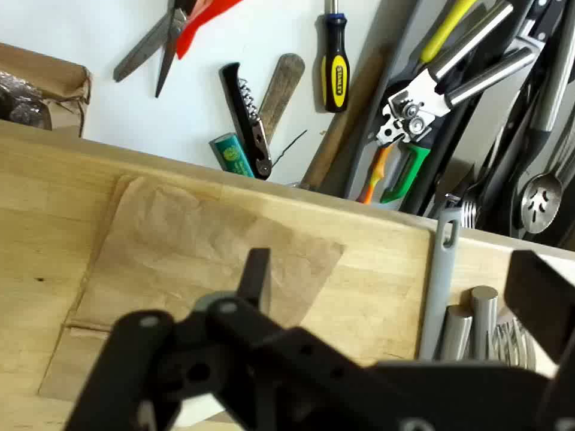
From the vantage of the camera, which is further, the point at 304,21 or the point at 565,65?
the point at 565,65

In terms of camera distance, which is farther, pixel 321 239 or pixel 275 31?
pixel 275 31

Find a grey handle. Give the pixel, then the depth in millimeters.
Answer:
[438,281], 364 millimeters

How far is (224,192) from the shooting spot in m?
0.30

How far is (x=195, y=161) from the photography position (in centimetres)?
48.4

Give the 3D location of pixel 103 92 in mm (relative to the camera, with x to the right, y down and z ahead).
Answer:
(-179, -120, 435)

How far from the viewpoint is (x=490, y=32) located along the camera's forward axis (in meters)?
0.43

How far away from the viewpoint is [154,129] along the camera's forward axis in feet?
1.51

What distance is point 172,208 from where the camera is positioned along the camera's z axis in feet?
0.95

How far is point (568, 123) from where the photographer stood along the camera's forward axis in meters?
0.54

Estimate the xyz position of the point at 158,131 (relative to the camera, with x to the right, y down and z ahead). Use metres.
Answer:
(-0.134, -0.087, 0.462)

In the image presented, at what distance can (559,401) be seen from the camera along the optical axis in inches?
2.86

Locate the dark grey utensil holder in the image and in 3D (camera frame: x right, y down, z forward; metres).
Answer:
[379, 96], at (0.092, -0.119, 0.436)

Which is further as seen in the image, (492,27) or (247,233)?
(492,27)

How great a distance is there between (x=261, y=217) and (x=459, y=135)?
30.5 cm

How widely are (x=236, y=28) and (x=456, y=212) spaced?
0.890 feet

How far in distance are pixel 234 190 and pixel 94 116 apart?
22.8cm

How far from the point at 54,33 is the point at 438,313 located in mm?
425

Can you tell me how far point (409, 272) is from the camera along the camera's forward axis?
0.36 m
